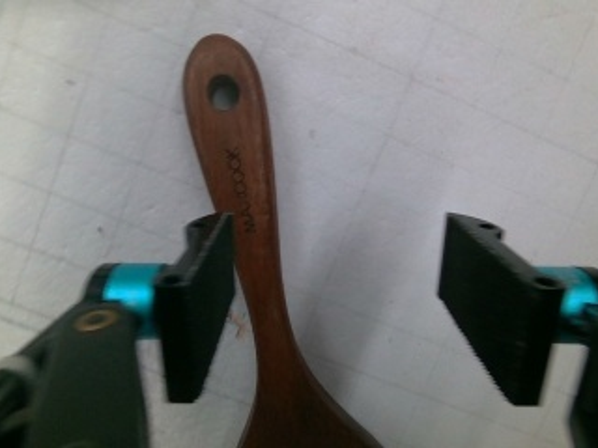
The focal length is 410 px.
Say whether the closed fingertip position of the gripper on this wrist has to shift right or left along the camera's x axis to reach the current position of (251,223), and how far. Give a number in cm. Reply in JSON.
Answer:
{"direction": "left", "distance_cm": 2.4}

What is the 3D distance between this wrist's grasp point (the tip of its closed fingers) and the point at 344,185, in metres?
0.029

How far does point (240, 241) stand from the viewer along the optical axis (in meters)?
0.120

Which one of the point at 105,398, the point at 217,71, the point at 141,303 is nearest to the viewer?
the point at 105,398

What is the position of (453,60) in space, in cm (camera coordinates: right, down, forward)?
(5.0, -5.3, 13.0)

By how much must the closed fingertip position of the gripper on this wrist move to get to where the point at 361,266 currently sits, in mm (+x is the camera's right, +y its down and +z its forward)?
(11, 7, 23)

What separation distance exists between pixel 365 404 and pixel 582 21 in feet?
0.484

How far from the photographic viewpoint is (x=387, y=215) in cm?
13.5

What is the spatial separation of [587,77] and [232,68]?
116 mm

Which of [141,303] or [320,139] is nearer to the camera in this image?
[141,303]

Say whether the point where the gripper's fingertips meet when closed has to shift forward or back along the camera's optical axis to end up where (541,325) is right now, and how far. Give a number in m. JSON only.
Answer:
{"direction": "back", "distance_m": 0.046}

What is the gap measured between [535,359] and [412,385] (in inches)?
3.20

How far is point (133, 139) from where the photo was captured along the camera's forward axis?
128 millimetres

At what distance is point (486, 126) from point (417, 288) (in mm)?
59

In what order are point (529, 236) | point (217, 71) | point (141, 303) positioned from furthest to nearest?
1. point (529, 236)
2. point (217, 71)
3. point (141, 303)

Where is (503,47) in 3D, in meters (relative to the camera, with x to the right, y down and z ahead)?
(0.066, -0.057, 0.131)

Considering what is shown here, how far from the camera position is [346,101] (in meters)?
0.130

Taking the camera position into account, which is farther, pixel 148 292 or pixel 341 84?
pixel 341 84

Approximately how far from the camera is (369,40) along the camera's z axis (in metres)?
0.128

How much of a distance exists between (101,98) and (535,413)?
185 millimetres

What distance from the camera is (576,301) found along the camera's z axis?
76 millimetres

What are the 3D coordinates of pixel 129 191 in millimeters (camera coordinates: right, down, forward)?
(-54, -10, 129)

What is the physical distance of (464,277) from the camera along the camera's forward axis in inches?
3.50

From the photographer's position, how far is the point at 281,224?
13.4 cm

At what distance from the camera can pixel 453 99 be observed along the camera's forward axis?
5.19 inches

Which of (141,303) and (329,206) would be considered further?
(329,206)
